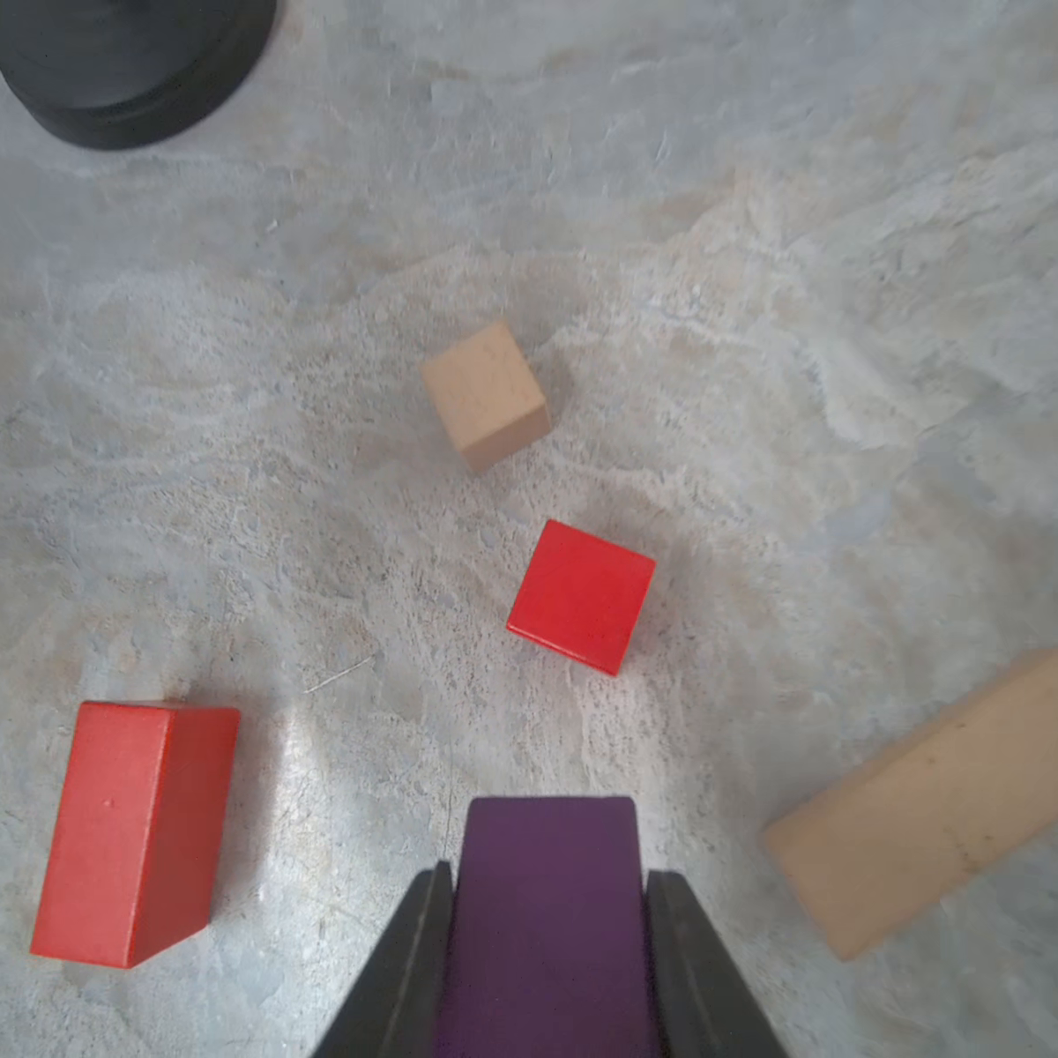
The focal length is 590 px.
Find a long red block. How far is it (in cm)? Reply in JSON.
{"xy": [135, 846], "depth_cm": 15.1}
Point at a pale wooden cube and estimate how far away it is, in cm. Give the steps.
Location: (488, 398)
Opposite edges: (442, 421), (531, 373)
Apparent size = √((531 - 442)² + (421 - 373)²) = 101 px
Real size ≈ 2.9 cm
Depth = focal length · real size / apparent size = 590 · 2.9 / 101 = 16.9 cm
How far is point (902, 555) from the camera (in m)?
0.169
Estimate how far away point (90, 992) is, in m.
0.174
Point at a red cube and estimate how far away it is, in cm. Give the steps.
Location: (587, 578)
Opposite edges: (525, 575), (636, 618)
Apparent size = √((636 - 525)² + (618 - 575)²) = 119 px
Real size ≈ 3.0 cm
Depth = focal length · real size / apparent size = 590 · 3.0 / 119 = 14.9 cm
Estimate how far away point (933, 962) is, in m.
0.149
